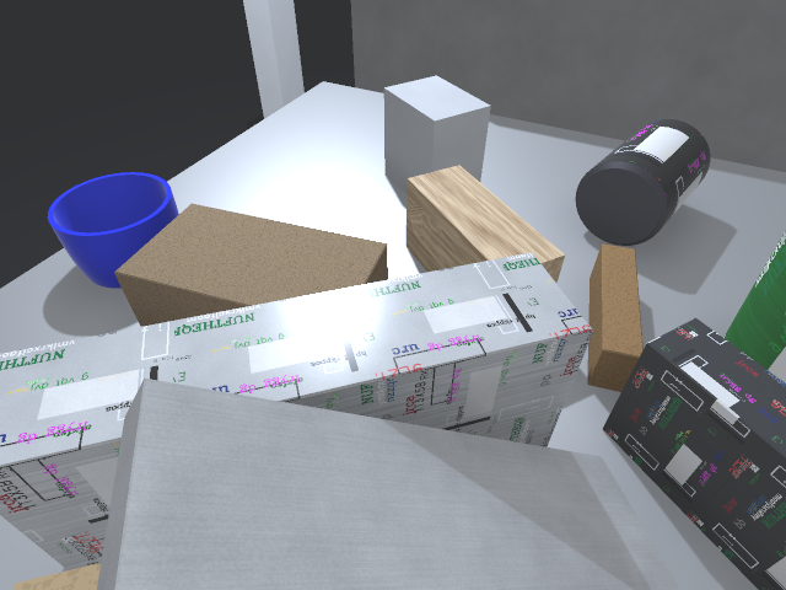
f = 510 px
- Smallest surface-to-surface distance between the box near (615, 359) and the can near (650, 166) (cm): 4.0
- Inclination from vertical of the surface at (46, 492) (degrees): 0
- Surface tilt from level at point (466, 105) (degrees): 1
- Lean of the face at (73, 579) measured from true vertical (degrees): 90
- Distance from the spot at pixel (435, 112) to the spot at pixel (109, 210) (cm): 28.5
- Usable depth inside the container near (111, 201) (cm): 5.0
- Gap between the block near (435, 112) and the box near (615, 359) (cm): 14.1
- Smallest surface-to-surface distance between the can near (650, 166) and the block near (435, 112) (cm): 8.8
